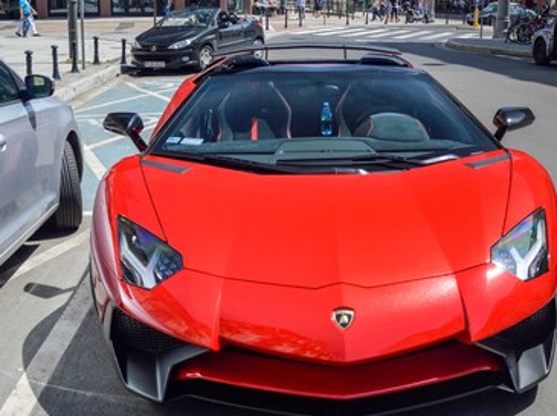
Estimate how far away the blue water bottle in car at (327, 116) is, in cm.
458.6
